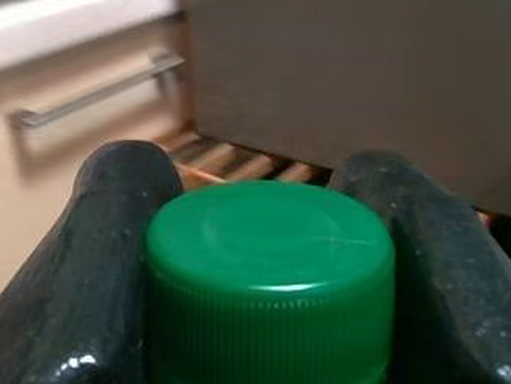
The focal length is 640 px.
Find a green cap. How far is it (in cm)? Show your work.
Location: (269, 320)
Endpoints: (146, 323), (392, 329)
Size in pixels = √((392 - 146)² + (329 - 323)²) = 246 px
True size ≈ 2.5 cm
Depth = focal length · true size / size in pixels = 640 · 2.5 / 246 = 6.5 cm
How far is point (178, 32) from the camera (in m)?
0.688
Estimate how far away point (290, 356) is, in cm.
6.0
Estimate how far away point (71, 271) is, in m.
0.064
